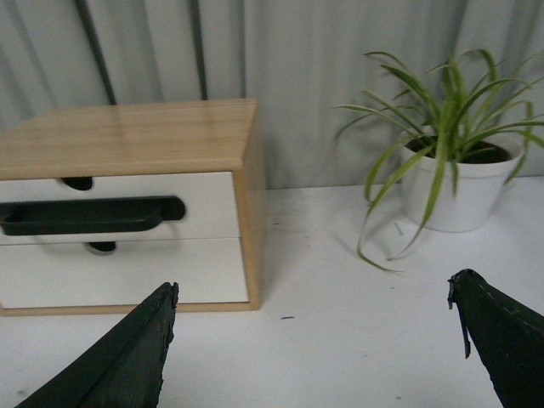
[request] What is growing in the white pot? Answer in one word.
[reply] Plant
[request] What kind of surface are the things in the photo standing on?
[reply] They are standing on a smooth white surface.
[request] How far apart are the point at (x=86, y=213) and the point at (x=227, y=42) in real space, point to point?
[reply] 360 millimeters
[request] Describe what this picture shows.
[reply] A small wooden cabinet with white drawers and a potted plant with long green leaves sit on a white surface in front of a pale curtain, with two dark gripper fingers at the bottom edges.
[request] If I'm looking through this camera, how far away is the point at (x=445, y=238)?
[reply] 552 millimeters
[request] When you look at this picture and think about how far things are from the camera, which would you say is nearer, the point at (x=288, y=281) or the point at (x=86, y=213)?
[reply] The point at (x=86, y=213)
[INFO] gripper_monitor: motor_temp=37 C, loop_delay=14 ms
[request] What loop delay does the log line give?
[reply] 14 ms
[request] does the camera sit more than 200 millimeters from the point at (x=220, y=254)
(Y/N)
[reply] Y
